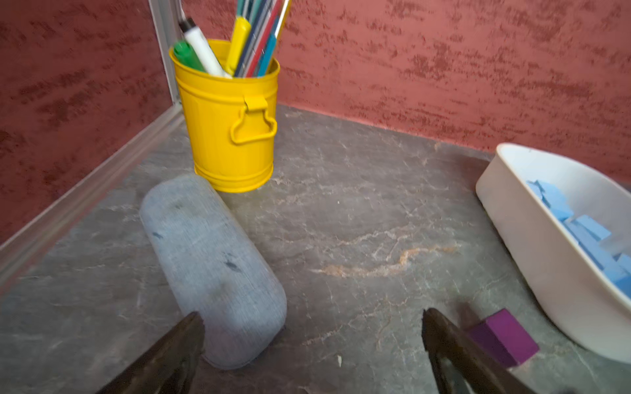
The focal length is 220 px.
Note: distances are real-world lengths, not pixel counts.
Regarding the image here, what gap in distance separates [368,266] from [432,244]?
0.09m

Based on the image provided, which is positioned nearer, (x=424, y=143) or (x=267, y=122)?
(x=267, y=122)

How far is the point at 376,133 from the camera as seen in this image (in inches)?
16.00

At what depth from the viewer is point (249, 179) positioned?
0.24 meters

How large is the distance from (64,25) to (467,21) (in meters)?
0.51

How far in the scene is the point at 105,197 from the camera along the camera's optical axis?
21.4cm

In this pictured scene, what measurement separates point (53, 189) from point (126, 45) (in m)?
0.20

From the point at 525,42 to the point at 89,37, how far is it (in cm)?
59.4

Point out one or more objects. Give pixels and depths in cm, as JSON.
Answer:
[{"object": "grey case", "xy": [212, 259], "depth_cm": 15.7}, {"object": "purple cube", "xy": [505, 336], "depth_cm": 16.3}, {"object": "tub", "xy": [532, 245], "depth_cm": 22.6}]

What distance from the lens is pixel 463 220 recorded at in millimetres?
287

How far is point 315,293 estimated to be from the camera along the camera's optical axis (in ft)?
0.62

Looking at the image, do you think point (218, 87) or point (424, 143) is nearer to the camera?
point (218, 87)

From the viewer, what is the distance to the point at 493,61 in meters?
0.36

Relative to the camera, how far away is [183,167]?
0.849ft

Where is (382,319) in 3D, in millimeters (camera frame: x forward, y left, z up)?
(184, -58, -97)

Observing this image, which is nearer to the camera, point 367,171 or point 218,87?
point 218,87

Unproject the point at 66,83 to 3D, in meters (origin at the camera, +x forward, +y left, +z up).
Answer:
(0.244, 0.272, 0.116)

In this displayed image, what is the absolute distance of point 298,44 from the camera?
375 mm
